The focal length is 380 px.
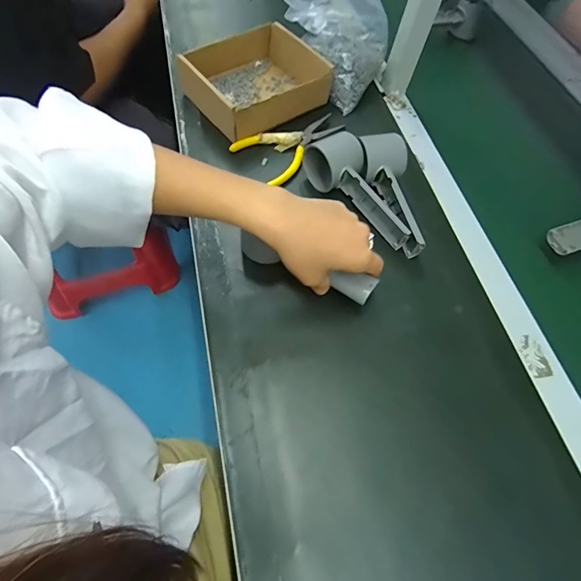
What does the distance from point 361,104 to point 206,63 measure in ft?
0.744

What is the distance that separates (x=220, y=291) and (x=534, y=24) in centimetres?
76.9

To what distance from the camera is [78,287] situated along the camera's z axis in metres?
1.128

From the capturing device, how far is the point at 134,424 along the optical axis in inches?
15.10

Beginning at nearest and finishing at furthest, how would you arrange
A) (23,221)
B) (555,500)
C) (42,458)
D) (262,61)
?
(42,458), (23,221), (555,500), (262,61)

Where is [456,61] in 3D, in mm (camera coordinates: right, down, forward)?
(317, -438, 735)

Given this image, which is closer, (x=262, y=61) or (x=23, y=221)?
(x=23, y=221)

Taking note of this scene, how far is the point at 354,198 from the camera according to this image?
0.459m

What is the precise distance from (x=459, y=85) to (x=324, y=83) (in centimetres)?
40.1

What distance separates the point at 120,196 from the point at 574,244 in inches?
18.69

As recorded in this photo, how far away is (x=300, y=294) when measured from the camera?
0.415 meters

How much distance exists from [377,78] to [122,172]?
18.84 inches

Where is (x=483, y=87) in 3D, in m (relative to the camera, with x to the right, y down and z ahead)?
(0.375, -0.395, 0.749)

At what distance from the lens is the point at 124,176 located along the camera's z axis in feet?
0.877

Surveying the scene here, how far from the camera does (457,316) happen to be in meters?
0.402

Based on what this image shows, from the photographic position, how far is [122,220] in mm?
283

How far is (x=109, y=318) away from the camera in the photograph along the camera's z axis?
1217mm

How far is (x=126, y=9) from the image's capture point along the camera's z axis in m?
0.737

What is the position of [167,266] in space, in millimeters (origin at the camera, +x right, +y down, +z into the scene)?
(-395, -75, 1232)

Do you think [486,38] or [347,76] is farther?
[486,38]

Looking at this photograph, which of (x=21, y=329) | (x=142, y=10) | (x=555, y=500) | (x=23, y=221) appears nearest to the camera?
(x=21, y=329)

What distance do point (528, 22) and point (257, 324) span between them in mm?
759
